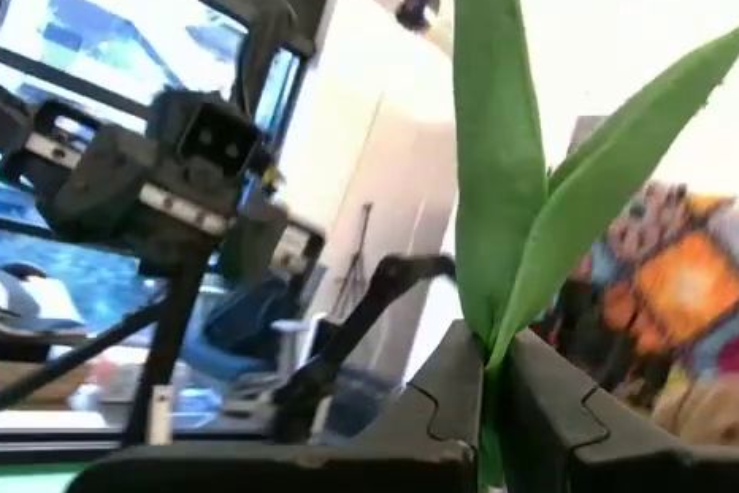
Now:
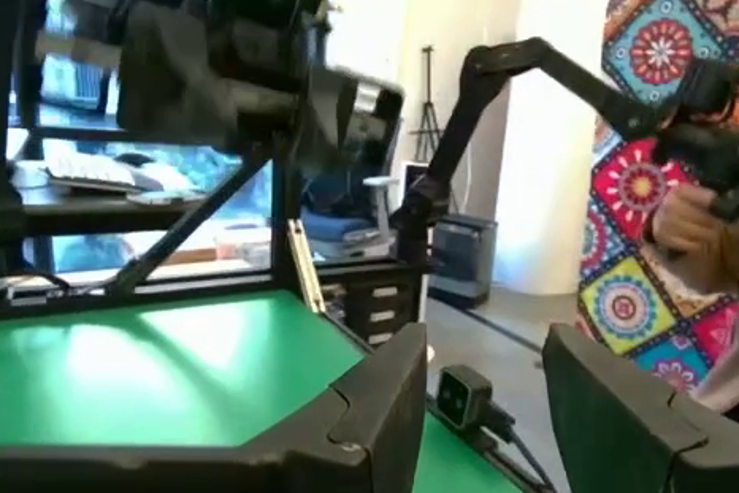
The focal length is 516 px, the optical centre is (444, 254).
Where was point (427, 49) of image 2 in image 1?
[367, 206]
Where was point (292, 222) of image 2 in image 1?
[157, 389]
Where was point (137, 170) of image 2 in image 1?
[19, 284]
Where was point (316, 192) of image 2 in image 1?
[223, 324]
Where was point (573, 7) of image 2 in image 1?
hidden
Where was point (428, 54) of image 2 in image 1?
[368, 210]
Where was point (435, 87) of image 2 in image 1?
[369, 240]
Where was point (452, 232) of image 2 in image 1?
[355, 389]
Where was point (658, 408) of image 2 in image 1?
on the gripper
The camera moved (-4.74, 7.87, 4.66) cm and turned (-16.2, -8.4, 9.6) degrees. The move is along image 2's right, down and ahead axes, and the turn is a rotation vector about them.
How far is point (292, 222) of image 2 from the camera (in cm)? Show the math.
Match in image 1: (157, 389)
Lens distortion: small
Without the rotation = (157, 389) rotated by (16.2, 8.4, -9.6) degrees = (270, 272)
Disparity in y = 272 - 222 = 50 px
Pixels from centre = 272 - 254 = 18 px
Depth = (focal length * move down - pixels from centre * move ahead) / disparity = (516 * 7.87 - 18 * 4.66) / 50 = (4060.92 - 83.88) / 50 = 3977.04 / 50 = 79.5 cm
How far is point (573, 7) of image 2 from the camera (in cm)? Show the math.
Match in image 1: hidden, so can't triangulate
Estimated depth: about 319.6 cm
